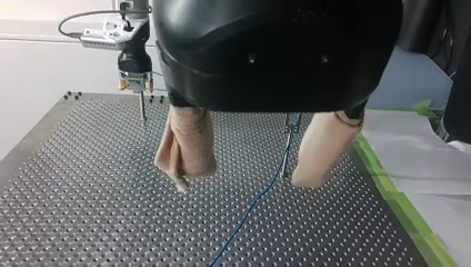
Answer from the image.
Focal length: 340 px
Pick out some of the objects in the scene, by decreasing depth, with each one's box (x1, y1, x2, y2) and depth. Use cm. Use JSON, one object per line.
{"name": "white paper sheet", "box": [363, 110, 471, 266], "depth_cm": 78.0}
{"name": "green tape", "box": [353, 134, 457, 267], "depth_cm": 57.0}

